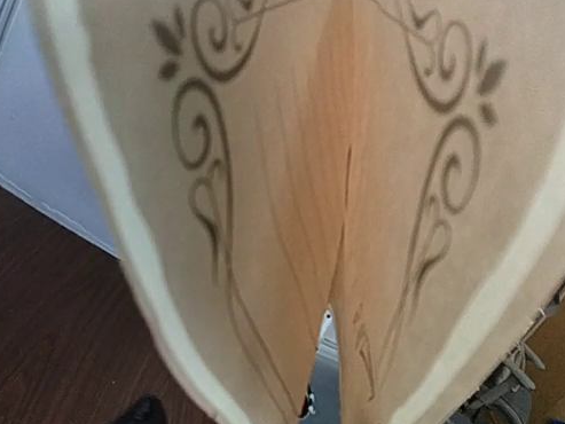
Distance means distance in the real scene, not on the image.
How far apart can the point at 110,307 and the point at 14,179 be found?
390mm

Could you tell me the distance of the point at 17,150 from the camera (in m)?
0.671

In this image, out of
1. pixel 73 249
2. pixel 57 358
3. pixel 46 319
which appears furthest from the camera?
pixel 73 249

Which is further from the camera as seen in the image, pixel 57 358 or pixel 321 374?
pixel 321 374

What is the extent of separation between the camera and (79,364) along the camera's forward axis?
448 mm

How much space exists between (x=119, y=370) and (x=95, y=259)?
24.1 centimetres

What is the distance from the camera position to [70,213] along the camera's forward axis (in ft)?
2.345

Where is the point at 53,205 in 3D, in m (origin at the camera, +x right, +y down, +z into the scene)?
(-0.476, -0.015, 0.707)

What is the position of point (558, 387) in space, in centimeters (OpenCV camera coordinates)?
(182.2, 115.5, 191.4)

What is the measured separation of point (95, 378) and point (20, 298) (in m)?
0.170

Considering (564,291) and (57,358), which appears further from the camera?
(564,291)

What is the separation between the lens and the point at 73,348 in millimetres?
464

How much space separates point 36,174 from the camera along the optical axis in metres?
0.689

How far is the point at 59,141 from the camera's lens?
0.666 m

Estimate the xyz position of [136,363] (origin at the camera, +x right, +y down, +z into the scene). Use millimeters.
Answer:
(-215, 222, 511)

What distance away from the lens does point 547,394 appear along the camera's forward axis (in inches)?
77.08

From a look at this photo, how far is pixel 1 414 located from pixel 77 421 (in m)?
0.095

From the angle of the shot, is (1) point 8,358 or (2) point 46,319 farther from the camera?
(2) point 46,319

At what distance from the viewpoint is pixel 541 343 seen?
219.4cm

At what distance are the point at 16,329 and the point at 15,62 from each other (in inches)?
20.57

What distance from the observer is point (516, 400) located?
167.6 cm

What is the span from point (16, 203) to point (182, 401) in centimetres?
49.1

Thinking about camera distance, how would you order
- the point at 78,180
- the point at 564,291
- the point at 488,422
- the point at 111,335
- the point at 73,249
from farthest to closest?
the point at 564,291 > the point at 488,422 > the point at 78,180 > the point at 73,249 > the point at 111,335
